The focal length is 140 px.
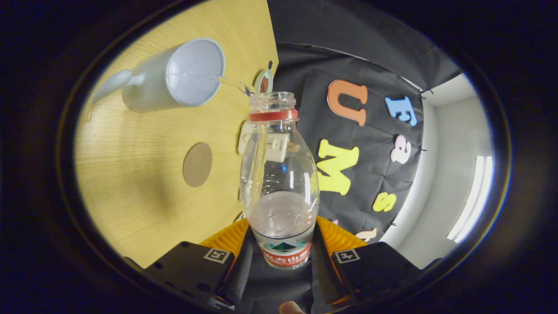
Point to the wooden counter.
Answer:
(131,174)

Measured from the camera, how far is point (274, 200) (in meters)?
0.090

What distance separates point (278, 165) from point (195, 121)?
0.773ft

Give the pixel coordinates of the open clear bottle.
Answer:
(279, 174)

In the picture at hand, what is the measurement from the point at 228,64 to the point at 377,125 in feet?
3.229

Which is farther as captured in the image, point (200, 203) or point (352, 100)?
point (352, 100)

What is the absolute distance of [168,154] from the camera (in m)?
0.175

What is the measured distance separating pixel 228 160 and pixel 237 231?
33.1 cm

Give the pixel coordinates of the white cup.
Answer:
[182,76]

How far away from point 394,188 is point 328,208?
646 mm

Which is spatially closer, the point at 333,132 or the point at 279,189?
the point at 279,189

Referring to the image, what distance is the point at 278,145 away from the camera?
8.6 cm

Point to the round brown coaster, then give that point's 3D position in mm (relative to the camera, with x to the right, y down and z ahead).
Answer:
(198, 164), at (-175, 4, 259)

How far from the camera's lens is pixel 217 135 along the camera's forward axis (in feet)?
1.044

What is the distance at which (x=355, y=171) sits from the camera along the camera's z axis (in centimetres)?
86.2

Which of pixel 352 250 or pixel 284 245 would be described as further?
pixel 284 245

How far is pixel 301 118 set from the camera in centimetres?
77.0

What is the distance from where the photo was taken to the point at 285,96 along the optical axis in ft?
0.268

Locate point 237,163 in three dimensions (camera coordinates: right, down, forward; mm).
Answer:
(-156, 3, 477)

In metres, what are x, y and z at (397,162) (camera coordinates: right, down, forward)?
(0.920, -0.004, 0.883)

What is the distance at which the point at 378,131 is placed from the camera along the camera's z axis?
831 millimetres
